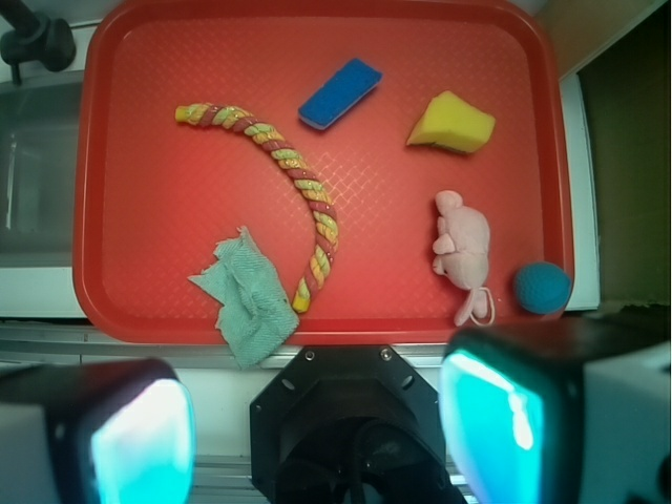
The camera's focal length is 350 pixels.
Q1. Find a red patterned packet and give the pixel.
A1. The camera can't see the red patterned packet from here.

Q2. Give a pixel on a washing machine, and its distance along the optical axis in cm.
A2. I can't spot any washing machine.

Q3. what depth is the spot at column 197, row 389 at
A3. Looks like 27.7 cm.

